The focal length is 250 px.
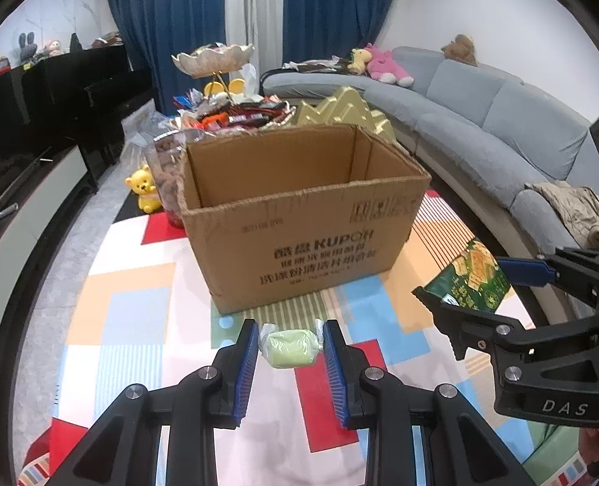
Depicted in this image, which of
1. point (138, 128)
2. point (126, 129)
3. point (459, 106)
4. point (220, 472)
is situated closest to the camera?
point (220, 472)

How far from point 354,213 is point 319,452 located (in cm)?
22.3

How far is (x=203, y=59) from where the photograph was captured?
395mm

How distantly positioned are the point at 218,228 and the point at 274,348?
0.105m

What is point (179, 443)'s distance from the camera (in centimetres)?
4.2

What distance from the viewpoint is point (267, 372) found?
0.227 m

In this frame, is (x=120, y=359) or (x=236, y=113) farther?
(x=236, y=113)

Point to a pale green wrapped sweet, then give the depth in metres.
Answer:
[288,348], 0.110 metres

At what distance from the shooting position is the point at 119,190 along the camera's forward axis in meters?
1.272

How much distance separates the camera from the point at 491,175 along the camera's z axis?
2.379 ft

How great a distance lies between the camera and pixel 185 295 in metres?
0.289

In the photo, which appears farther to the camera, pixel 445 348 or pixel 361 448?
pixel 445 348

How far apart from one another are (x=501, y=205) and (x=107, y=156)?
2.554 m

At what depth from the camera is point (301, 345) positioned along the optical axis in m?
0.111

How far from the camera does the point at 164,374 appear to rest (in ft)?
0.700

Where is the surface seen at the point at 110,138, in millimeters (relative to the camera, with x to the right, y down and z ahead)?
(-1458, -865, 1418)

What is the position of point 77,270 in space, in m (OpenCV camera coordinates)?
(-1.016, 0.101, 0.808)

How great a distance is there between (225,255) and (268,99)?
0.510 metres
